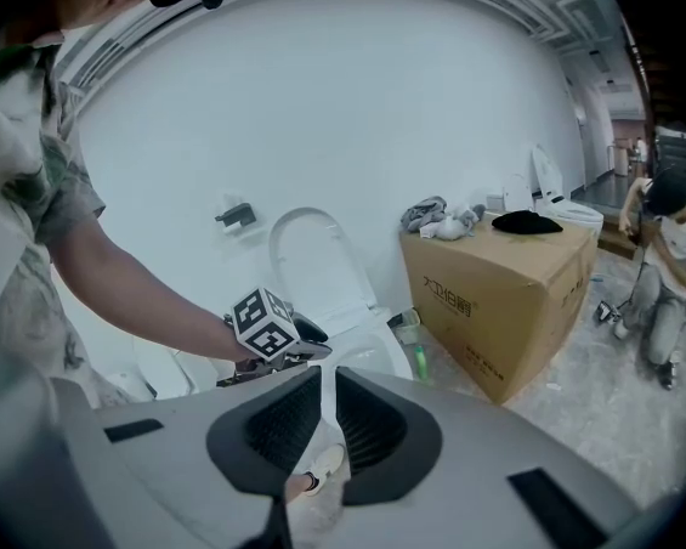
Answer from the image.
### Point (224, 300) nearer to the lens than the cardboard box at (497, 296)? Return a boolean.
false

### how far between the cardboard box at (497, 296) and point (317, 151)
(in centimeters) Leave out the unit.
103.2

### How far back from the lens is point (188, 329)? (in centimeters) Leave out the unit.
21.4

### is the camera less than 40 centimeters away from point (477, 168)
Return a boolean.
false

